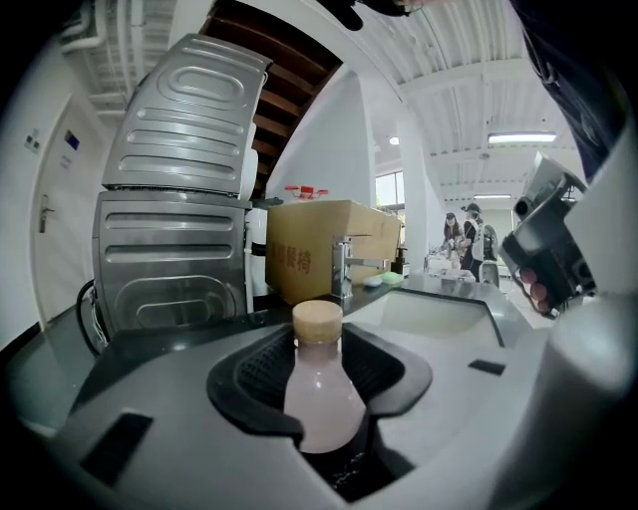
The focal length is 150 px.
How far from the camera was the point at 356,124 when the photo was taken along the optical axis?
3.187 feet

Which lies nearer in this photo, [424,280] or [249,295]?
[249,295]

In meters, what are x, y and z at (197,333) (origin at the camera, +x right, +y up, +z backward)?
(-0.188, -0.123, -0.181)

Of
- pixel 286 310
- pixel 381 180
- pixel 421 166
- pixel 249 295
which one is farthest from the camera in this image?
pixel 381 180

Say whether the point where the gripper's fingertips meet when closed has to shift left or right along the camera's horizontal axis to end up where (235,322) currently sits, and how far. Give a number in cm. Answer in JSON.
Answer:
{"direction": "left", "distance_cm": 15.4}

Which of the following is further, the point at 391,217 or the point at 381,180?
the point at 381,180

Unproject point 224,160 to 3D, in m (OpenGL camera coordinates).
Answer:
(-0.321, 0.320, -0.416)

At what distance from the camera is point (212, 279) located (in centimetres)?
43.1

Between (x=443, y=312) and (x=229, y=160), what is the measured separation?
2.708ft

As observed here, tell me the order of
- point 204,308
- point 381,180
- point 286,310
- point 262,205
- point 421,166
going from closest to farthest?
point 286,310, point 204,308, point 262,205, point 421,166, point 381,180

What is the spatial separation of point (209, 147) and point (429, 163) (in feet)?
12.48

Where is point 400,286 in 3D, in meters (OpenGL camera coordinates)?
(0.300, -0.119, -0.510)

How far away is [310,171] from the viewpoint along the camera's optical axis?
1397 millimetres

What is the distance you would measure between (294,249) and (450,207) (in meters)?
6.42

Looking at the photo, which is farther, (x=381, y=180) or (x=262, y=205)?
(x=381, y=180)

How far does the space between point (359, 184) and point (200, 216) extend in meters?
0.99

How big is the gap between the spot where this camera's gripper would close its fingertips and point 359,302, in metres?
0.28

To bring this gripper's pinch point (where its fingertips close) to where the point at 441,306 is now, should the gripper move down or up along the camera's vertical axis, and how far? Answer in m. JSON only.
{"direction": "down", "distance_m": 0.102}

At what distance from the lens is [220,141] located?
393mm

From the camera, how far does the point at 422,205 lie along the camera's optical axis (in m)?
1.38

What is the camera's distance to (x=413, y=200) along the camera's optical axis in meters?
1.45

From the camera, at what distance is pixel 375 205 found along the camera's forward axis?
1.02 m

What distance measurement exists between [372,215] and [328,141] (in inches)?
44.10

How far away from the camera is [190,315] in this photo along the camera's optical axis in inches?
14.99

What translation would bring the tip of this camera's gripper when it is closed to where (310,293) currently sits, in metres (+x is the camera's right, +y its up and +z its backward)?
(-0.039, -0.093, -0.441)

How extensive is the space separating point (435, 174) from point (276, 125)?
12.462ft

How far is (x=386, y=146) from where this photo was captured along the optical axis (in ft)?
8.66
